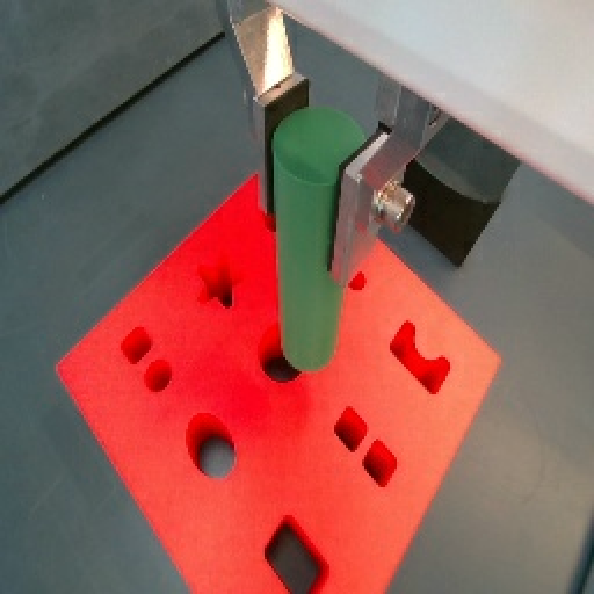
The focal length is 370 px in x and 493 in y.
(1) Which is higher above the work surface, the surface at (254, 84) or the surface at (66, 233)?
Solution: The surface at (254, 84).
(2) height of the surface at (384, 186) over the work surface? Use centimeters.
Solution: 21.2cm.
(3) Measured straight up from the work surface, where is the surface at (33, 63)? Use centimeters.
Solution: 5.4cm.
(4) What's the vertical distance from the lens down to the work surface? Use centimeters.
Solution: 29.1cm.
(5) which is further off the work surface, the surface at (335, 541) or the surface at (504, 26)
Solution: The surface at (504, 26).
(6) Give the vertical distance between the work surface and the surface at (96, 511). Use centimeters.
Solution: 0.0cm.
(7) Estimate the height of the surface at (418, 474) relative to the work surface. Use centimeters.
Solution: 4.9cm.
